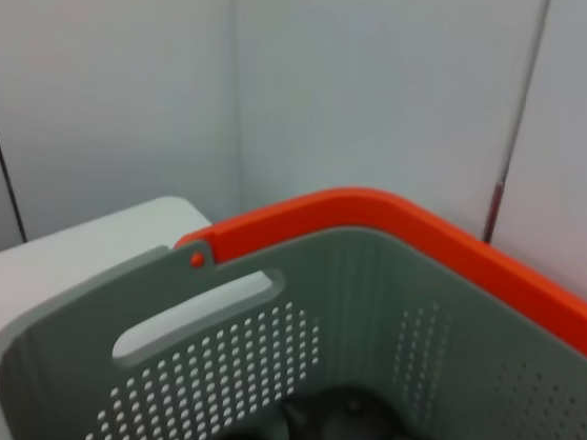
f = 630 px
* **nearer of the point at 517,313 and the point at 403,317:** the point at 517,313
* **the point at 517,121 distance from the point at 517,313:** 128 mm
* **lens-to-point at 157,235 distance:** 684 mm
